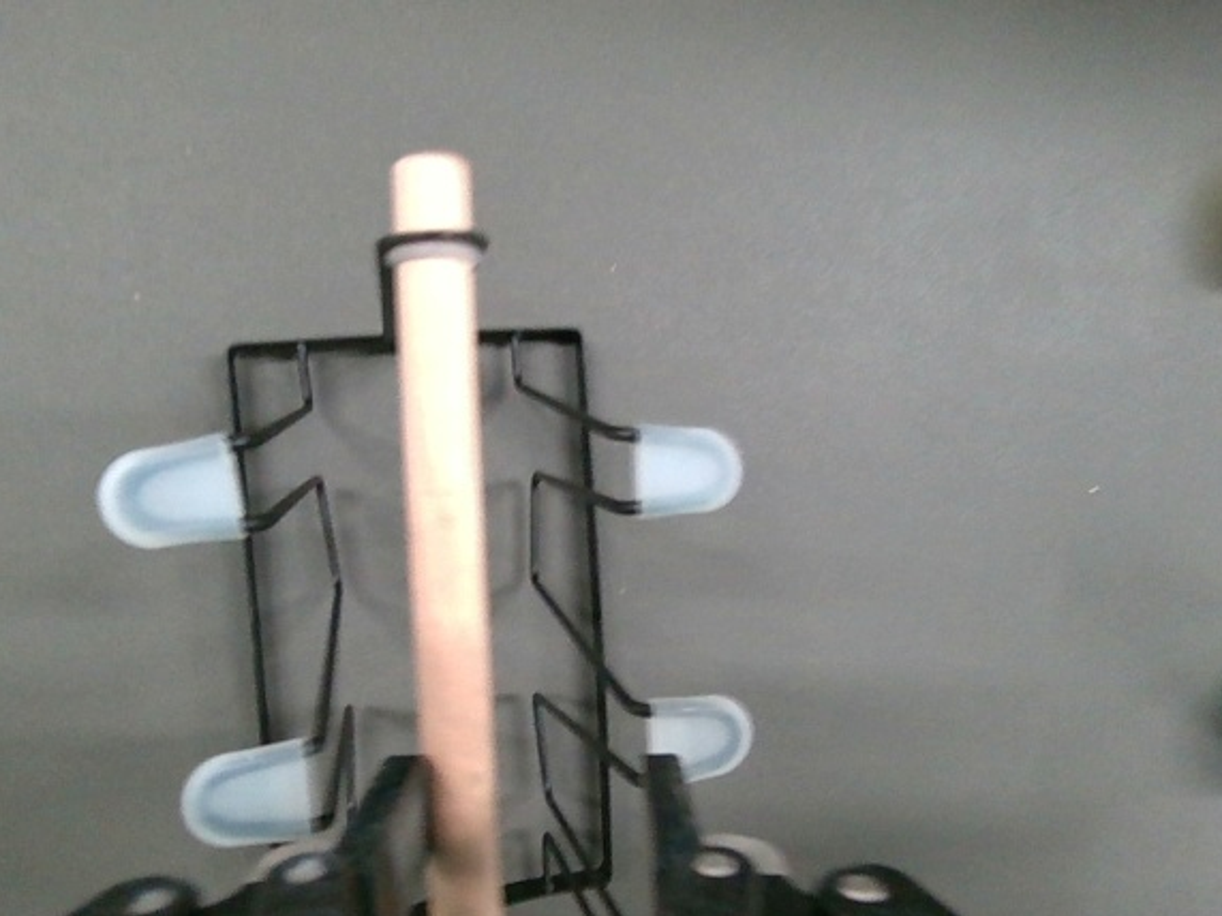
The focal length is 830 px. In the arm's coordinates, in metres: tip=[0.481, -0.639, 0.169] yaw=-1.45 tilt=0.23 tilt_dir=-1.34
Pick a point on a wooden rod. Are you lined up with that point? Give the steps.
Wooden rod: at (448, 602)
Going straight down, the gripper lands at: (461, 652)
Offset right in the image ≈ -0.015 m
Offset up in the image ≈ 0.048 m
Image right, in the arm's axes = (cos(yaw), sin(yaw)) = (cos(-1.45), sin(-1.45)) = (0.121, -0.993)
Image up, in the arm's axes = (-sin(yaw), cos(yaw)) = (0.993, 0.121)
Move = offset right × image right + offset up × image up = -0.015 × (0.121, -0.993) + 0.048 × (0.993, 0.121) = (0.046, 0.021) m
Target = tip + move = (0.481, -0.639) + (0.046, 0.021) = (0.527, -0.618) m
Length of the move = √(0.046² + 0.021²) = 0.051 m
Lined up (within 0.02 m)? 0.051 ≥ 0.02, so no
